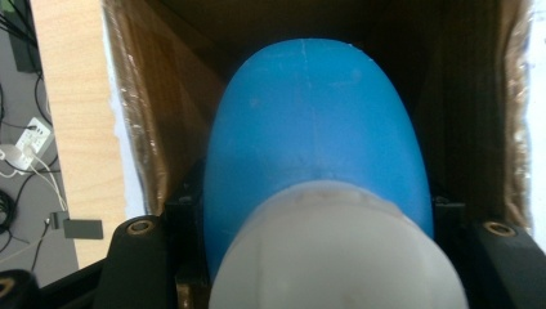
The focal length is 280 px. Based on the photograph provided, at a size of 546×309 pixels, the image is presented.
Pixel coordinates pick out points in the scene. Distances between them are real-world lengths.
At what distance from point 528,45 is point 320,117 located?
1.92 inches

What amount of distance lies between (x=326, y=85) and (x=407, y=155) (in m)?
0.031

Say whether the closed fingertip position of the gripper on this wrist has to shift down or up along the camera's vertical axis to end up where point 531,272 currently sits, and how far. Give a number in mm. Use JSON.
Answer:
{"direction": "down", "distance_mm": 18}

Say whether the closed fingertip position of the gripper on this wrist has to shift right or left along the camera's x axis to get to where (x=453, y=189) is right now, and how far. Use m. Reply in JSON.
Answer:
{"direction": "right", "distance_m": 0.044}

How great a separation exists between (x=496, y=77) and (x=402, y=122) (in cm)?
2.5

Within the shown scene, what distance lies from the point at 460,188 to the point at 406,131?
0.022m

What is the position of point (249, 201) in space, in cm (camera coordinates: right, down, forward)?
(-0.7, 1.3, 7.7)

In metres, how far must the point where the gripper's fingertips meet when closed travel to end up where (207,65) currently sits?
0.066

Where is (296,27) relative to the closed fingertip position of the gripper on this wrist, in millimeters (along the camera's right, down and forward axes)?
(3, -74, 31)

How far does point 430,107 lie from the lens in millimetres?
97

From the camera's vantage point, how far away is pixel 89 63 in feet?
0.891

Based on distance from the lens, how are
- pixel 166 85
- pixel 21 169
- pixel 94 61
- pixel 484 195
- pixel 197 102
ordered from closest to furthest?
pixel 484 195 → pixel 166 85 → pixel 197 102 → pixel 94 61 → pixel 21 169

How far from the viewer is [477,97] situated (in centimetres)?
7.4

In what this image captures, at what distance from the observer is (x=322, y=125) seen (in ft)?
0.261

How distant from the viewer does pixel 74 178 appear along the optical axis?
29.1 centimetres

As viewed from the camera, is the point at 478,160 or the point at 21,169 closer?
the point at 478,160

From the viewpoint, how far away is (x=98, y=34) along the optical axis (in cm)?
26.6

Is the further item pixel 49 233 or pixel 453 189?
pixel 49 233

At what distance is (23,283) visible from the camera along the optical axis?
6.2 centimetres

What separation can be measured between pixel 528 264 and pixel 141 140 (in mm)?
99

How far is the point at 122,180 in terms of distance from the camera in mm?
281

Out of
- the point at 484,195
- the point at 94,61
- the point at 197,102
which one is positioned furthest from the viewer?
the point at 94,61

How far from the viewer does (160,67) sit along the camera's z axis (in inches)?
3.55

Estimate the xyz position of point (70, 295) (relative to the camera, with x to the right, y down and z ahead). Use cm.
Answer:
(-5.2, 3.6, 7.2)

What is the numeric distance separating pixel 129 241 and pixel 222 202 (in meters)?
0.026

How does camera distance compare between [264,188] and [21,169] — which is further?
[21,169]

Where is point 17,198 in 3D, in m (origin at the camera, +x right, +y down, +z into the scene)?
(-1.007, 0.172, 1.092)
